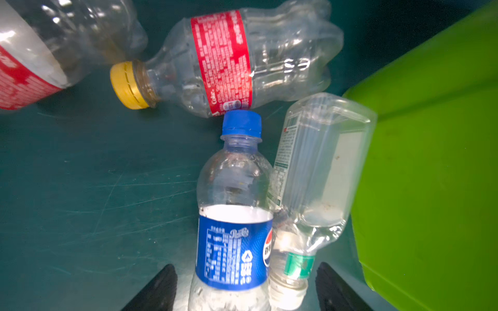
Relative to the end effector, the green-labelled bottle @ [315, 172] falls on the right.
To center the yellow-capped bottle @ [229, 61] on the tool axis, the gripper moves 1 cm left and 9 cm up.
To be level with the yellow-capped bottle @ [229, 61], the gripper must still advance 6 cm.
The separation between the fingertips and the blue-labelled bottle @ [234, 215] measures 3 cm.
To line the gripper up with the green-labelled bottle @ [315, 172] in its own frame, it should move 5 cm right and 3 cm up.
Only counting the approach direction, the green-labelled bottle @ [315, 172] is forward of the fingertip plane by 5 cm.
